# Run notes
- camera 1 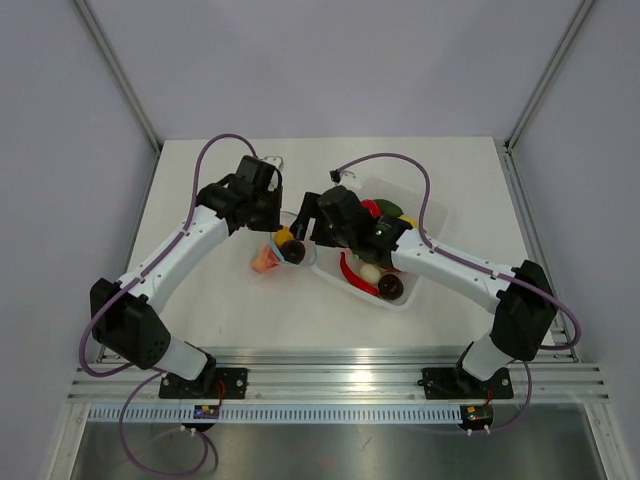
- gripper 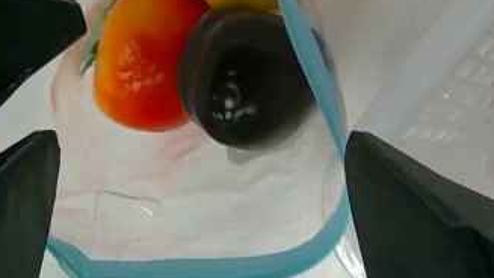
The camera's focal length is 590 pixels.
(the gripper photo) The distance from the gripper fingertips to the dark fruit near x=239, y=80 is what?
The gap is 7.7 cm.
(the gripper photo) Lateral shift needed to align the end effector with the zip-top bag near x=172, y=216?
2.0 cm left, more or less.
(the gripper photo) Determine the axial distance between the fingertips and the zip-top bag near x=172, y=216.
9.8 cm or so.
